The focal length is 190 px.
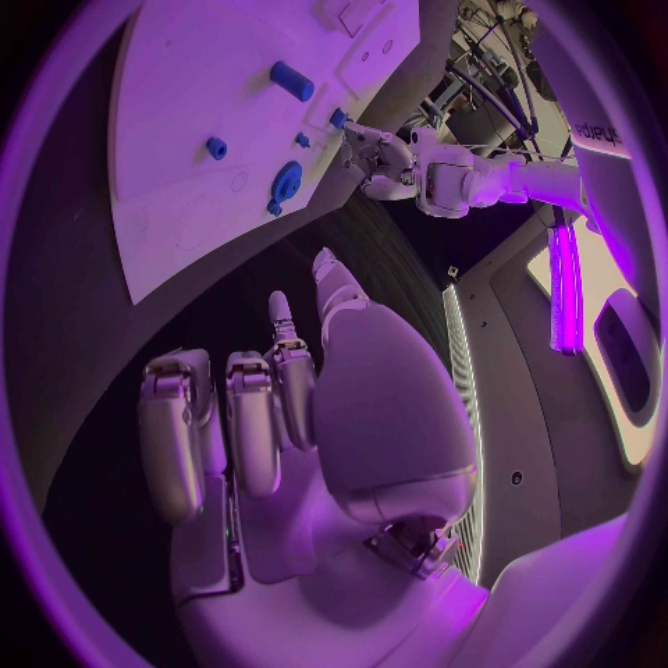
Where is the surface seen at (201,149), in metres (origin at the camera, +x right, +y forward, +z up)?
(-0.101, 0.099, 0.116)

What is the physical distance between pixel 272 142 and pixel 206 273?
0.191 meters

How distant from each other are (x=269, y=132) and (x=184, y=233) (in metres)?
0.128

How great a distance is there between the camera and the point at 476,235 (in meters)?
2.186

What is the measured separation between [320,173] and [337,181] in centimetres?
16.5

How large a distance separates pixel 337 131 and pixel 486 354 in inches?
75.97

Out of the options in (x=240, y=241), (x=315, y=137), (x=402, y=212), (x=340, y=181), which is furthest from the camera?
(x=402, y=212)

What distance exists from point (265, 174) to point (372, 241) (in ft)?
5.318

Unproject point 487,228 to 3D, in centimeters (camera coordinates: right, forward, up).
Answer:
(242.5, 208.1, 128.1)

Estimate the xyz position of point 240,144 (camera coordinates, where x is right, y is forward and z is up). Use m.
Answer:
(-0.087, 0.136, 0.149)

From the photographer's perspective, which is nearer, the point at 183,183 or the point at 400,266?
the point at 183,183

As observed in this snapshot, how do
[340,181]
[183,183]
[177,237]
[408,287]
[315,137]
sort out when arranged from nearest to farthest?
1. [183,183]
2. [177,237]
3. [315,137]
4. [340,181]
5. [408,287]

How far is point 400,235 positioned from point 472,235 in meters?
1.195

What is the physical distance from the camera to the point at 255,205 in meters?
0.245

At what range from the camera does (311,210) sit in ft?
1.616

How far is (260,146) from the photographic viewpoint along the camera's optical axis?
164mm

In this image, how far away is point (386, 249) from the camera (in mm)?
1803

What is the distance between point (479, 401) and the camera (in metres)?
1.214

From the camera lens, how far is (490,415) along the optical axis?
106.8 centimetres

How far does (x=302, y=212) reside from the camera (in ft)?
1.486

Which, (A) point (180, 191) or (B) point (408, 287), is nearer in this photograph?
(A) point (180, 191)

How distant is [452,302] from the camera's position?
232.0cm

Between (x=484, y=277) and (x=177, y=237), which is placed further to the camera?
(x=484, y=277)
